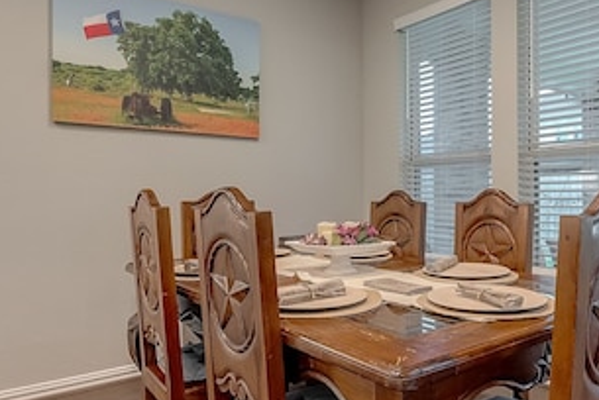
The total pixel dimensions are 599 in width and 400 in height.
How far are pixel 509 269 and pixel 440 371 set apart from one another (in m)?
1.16

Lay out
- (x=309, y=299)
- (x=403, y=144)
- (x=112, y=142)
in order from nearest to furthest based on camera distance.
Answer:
(x=309, y=299) → (x=112, y=142) → (x=403, y=144)

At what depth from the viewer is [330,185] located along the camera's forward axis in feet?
13.2

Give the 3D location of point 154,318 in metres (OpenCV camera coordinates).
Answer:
(-0.46, 0.39, 1.85)

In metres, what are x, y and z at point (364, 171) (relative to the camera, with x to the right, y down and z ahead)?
(0.55, -0.23, 4.18)

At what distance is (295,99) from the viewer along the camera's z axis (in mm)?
3842

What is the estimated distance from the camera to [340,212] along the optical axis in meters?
4.06

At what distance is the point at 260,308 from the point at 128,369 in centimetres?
237

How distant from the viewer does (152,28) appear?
328 centimetres

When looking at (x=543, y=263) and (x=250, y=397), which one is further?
(x=543, y=263)

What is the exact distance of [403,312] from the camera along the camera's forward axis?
1.31 m

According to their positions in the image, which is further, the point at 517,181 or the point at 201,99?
the point at 201,99

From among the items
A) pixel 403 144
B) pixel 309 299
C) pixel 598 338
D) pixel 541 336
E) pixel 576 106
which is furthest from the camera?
pixel 403 144

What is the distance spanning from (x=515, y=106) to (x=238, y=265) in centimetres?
223

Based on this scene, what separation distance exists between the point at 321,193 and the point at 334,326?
2765 millimetres

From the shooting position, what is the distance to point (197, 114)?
3.42 m

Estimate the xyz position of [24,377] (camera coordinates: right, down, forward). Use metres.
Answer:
(-1.37, 0.91, 2.98)

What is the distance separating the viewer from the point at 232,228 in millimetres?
1269

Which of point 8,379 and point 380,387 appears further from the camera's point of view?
point 8,379

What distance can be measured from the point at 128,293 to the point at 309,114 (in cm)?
170

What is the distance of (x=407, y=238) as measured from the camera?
8.56 feet

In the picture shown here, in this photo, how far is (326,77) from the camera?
157 inches

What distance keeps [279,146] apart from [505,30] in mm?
1692
